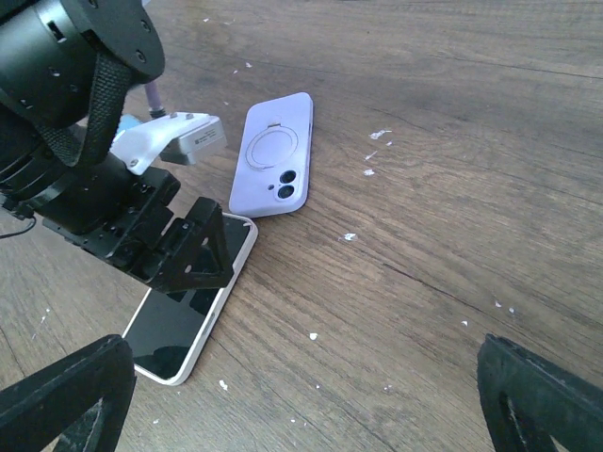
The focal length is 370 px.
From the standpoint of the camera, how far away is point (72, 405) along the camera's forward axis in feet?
0.23

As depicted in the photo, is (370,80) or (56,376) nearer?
(56,376)

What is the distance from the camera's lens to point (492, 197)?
0.926ft

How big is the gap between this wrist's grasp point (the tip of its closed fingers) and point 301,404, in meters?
0.18

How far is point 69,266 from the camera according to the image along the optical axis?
40.0 cm

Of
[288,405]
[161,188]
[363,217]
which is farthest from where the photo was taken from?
[363,217]

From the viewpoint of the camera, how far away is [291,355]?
0.27 m

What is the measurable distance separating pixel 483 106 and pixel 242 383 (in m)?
0.31

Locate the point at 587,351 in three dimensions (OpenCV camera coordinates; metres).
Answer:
(0.169, 0.074, 0.214)

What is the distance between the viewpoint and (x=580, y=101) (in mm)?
300

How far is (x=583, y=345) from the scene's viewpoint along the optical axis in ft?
0.71

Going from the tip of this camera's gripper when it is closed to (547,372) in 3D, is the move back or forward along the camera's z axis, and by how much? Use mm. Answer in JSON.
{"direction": "back", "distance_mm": 23}

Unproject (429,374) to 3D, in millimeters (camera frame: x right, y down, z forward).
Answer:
(83, 95, 235)

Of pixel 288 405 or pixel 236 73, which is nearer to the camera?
pixel 288 405

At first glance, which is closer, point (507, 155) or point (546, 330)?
point (546, 330)

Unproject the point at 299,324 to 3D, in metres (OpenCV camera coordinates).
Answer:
(0.000, 0.075, 0.281)

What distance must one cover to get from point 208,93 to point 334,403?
1.323ft

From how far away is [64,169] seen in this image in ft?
0.65

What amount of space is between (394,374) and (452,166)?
175 millimetres

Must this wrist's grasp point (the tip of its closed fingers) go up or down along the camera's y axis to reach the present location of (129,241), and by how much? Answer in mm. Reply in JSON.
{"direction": "up", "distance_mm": 25}

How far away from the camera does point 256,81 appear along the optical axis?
461mm

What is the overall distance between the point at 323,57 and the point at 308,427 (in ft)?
1.29

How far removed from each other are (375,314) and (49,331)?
0.32 metres

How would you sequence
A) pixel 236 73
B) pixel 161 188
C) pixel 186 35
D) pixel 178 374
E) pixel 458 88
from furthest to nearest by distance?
pixel 186 35
pixel 236 73
pixel 458 88
pixel 178 374
pixel 161 188

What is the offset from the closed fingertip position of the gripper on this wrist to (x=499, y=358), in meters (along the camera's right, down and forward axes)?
(0.044, -0.004, -0.012)

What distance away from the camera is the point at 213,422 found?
0.26 m

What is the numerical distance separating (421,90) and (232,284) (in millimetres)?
261
